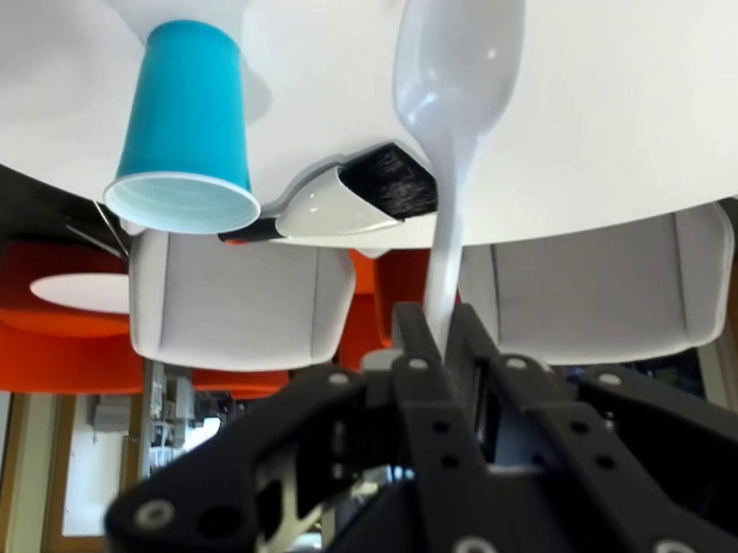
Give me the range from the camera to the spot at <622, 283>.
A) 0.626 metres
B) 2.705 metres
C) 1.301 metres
C) 1.301 metres
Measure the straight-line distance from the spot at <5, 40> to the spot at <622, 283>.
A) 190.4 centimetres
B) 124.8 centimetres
B) 124.8 centimetres
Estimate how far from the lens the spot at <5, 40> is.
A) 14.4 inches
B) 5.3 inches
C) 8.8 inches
A) 14.4 inches
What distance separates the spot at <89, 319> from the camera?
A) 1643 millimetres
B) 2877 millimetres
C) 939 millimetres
B) 2877 millimetres
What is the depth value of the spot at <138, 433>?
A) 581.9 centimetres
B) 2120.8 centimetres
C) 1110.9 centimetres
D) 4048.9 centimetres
A) 581.9 centimetres
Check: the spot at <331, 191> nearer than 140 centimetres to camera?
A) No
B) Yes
B) Yes
